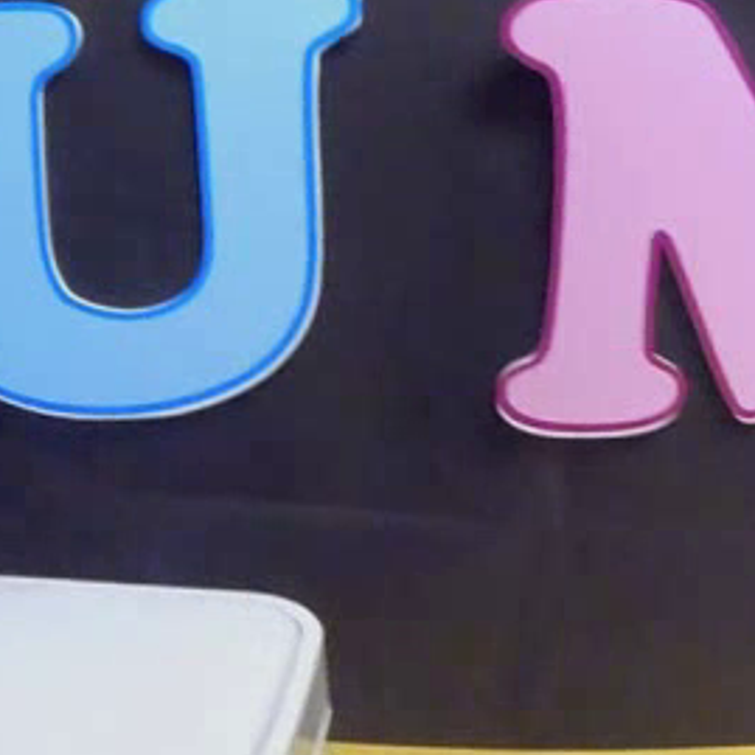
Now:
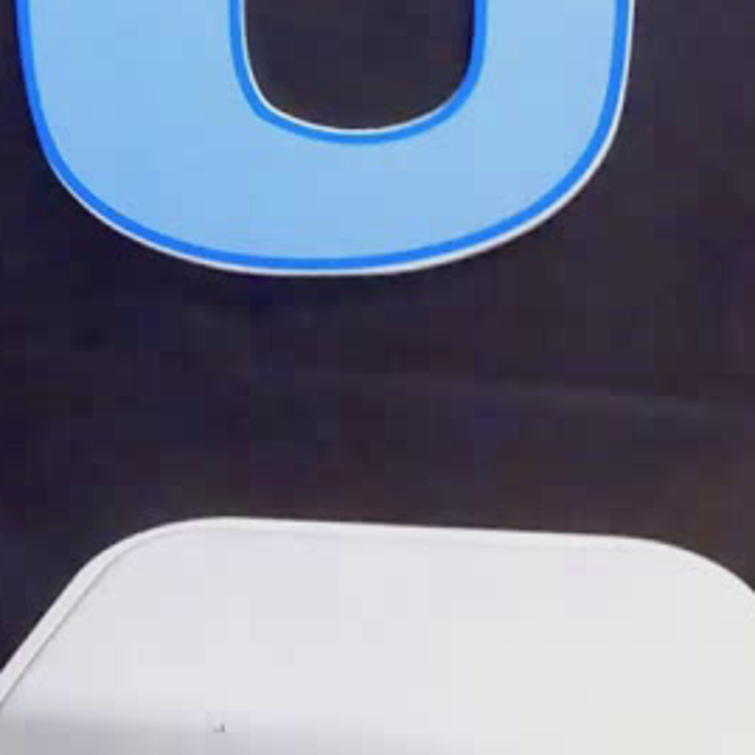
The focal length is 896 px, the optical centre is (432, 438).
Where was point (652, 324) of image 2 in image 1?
[369, 447]
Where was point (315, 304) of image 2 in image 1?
[117, 440]
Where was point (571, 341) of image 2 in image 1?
[308, 463]
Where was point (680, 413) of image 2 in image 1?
[407, 519]
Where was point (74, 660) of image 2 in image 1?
out of view
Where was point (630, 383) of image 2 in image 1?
[360, 495]
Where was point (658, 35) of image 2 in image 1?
[345, 218]
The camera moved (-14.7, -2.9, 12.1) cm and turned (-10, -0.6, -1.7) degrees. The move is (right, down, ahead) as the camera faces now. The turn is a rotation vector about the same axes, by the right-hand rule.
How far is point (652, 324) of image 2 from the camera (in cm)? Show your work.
Same point in image 1: (369, 447)
Lens distortion: too large to triangulate
Estimated depth ≈ 44.8 cm
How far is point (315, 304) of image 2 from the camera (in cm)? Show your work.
Same point in image 1: (117, 440)
Lens distortion: too large to triangulate
Estimated depth ≈ 45.7 cm
